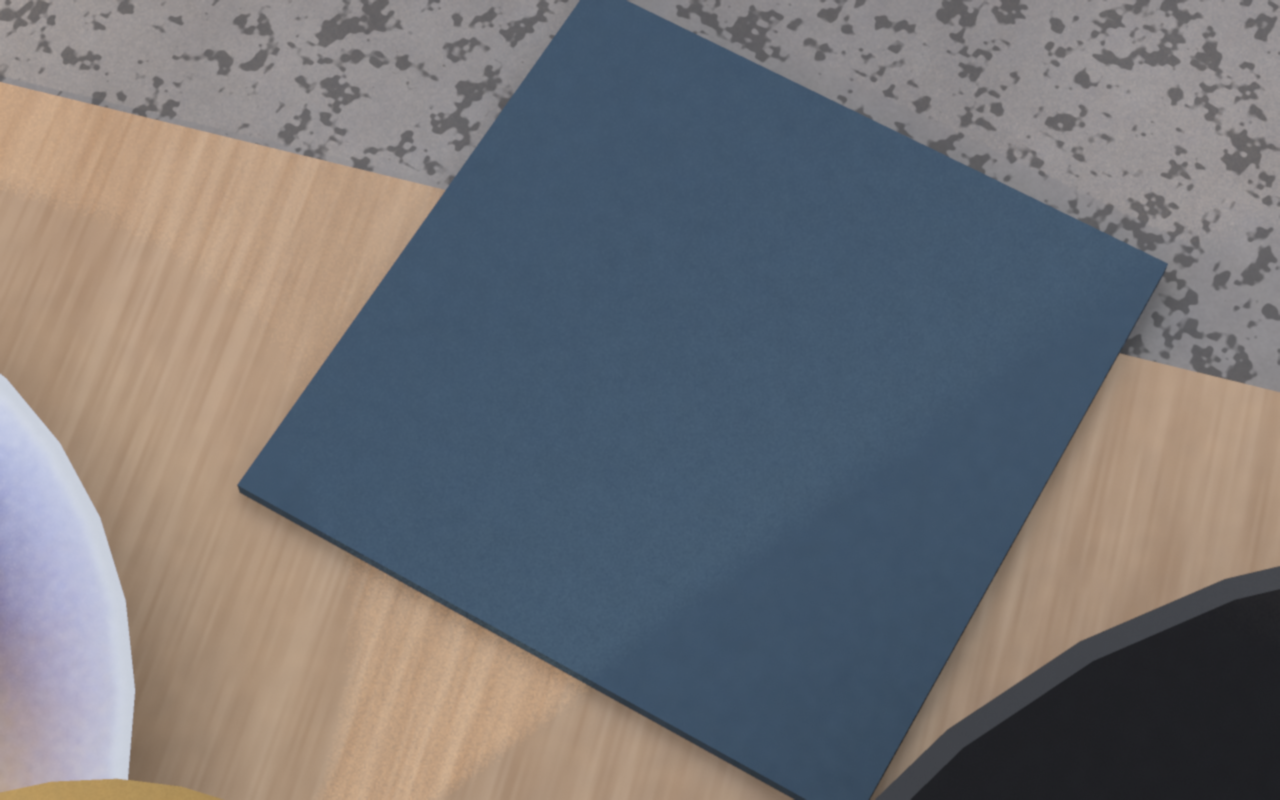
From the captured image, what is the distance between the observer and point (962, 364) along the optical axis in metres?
0.393

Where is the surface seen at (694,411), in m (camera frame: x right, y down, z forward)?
(0.008, 0.002, 0.389)

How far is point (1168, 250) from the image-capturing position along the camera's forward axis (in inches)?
15.99

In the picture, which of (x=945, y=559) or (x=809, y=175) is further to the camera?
(x=809, y=175)

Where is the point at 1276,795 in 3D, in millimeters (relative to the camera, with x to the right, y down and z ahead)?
(86, 53, 352)

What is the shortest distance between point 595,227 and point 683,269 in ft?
0.050

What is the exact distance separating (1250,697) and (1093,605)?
0.041 m

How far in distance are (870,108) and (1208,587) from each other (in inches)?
4.57

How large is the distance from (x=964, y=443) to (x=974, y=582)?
2.2 centimetres

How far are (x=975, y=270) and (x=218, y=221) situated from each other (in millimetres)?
117

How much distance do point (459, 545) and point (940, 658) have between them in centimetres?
7.1

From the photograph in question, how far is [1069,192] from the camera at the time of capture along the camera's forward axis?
41.0cm

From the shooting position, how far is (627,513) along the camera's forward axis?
1.252 feet

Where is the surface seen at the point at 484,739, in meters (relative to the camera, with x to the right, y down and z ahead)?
(-0.022, 0.048, 0.370)

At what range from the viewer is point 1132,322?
1.299 feet

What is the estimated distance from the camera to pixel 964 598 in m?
0.376

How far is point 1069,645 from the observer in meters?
0.376

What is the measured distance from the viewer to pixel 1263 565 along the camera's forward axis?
0.382m

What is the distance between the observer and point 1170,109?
16.43 inches

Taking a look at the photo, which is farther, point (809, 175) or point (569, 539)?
point (809, 175)
